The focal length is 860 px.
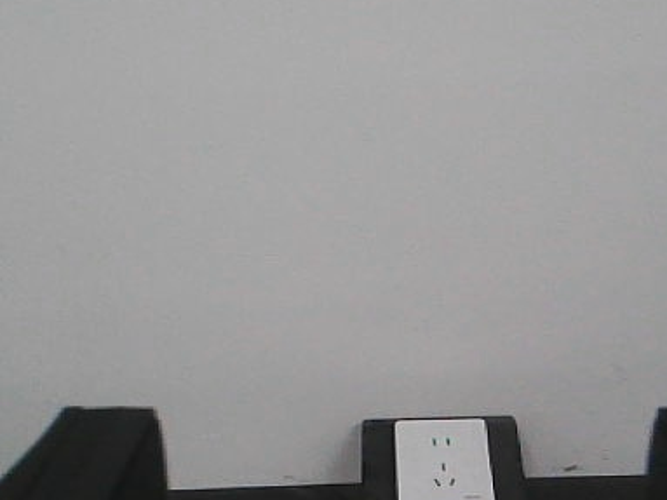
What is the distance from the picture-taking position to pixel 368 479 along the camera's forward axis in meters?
0.775

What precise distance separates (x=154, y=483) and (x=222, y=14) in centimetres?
65.6

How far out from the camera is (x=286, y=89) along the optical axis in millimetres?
740

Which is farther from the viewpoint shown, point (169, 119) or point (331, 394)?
point (331, 394)

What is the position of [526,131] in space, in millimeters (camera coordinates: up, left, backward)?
(104, -169, -743)

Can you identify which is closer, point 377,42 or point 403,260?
point 377,42

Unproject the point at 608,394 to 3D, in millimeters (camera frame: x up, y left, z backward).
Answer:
(-139, -263, -810)

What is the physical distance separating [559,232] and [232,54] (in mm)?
327

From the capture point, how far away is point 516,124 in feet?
2.431

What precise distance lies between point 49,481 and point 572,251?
71.6 centimetres

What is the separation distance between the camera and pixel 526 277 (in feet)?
2.557

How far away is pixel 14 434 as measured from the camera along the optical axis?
83.9 centimetres

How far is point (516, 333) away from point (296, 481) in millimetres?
257

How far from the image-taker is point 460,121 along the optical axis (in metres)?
0.742

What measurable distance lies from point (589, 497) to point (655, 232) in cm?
25.6

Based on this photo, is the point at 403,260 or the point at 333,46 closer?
the point at 333,46

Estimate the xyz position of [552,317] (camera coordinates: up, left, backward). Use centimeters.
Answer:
(-6.4, -20.4, -78.9)

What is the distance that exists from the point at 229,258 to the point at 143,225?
0.260 feet

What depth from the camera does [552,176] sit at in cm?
75.3

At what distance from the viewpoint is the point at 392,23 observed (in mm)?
722

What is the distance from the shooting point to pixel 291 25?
28.57 inches
